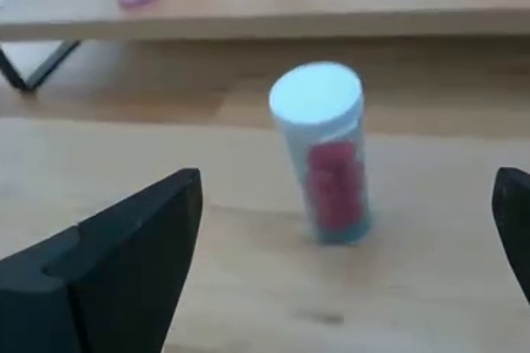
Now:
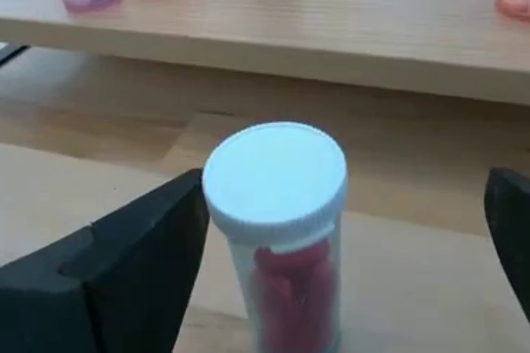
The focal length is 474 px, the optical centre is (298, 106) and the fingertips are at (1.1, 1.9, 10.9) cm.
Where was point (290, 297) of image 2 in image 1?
[333, 183]
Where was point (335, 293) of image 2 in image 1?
[363, 181]
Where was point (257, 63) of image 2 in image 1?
[283, 30]
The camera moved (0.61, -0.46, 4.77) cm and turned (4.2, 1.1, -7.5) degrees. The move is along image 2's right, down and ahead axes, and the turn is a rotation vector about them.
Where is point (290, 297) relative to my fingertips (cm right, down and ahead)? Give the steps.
Same point in image 1: (333, 183)
Lens distortion: small
Without the rotation = (333, 183) rotated by (-4.2, -1.1, 7.5) degrees = (312, 222)
Parallax in y = 222 − 297 = -75 px
Pixels from centre = 222 − 106 = 116 px
Depth = (focal length × move down − pixels from centre × move ahead) ÷ parallax = (474 × (-0.46) − 116 × 4.77) ÷ (-75) = (-218.04 − 553.32) ÷ (-75) = -771.36 ÷ (-75) = 10.3 cm
Right of the camera = (x − centre x) × depth ÷ focal length = (290 − 298) × 10.3 ÷ 474 = -0.2 cm
Down from the camera = (y − centre y) × depth ÷ focal length = (297 − 106) × 10.3 ÷ 474 = 4.2 cm
Offset = (right, down, depth) − fingertips = (-0.2, 4.2, 10.3) − (1.1, 1.9, 10.9) = (-1.3, 2.3, -0.6) cm
Is that point where the fingertips would close? no
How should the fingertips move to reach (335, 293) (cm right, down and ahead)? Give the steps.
Same point in image 1: (363, 181)
Lens distortion: small
Without the rotation = (363, 181) rotated by (-4.2, -1.1, 7.5) degrees = (342, 224)
Parallax in y = 224 − 293 = -69 px
Pixels from centre = 224 − 106 = 118 px
Depth = (focal length × move down − pixels from centre × move ahead) ÷ parallax = (474 × (-0.46) − 118 × 4.77) ÷ (-69) = (-218.04 − 562.86) ÷ (-69) = -780.9 ÷ (-69) = 11.3 cm
Right of the camera = (x − centre x) × depth ÷ focal length = (335 − 298) × 11.3 ÷ 474 = 0.9 cm
Down from the camera = (y − centre y) × depth ÷ focal length = (293 − 106) × 11.3 ÷ 474 = 4.5 cm
Offset = (right, down, depth) − fingertips = (0.9, 4.5, 11.3) − (1.1, 1.9, 10.9) = (-0.2, 2.6, 0.4) cm
Is that point where the fingertips would close? no
